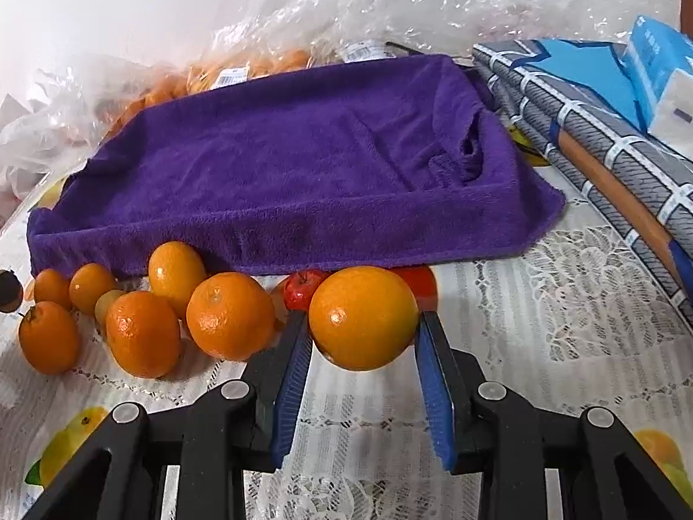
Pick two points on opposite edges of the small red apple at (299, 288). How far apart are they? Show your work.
Physical span ≈ 2.1 cm
Edges: (286, 309), (312, 270)
Apparent span = √((312 − 286)² + (309 − 270)²) = 47 px
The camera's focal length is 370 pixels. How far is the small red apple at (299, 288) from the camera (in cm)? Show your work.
Depth = focal length × physical span ÷ apparent span = 370 × 2.1 ÷ 47 = 16.5 cm
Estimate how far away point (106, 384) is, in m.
0.146
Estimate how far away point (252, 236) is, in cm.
17.5
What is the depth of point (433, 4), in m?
0.360
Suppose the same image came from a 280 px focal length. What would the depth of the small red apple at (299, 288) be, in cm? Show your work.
Depth = focal length × physical span ÷ apparent span = 280 × 2.1 ÷ 47 = 12.5 cm
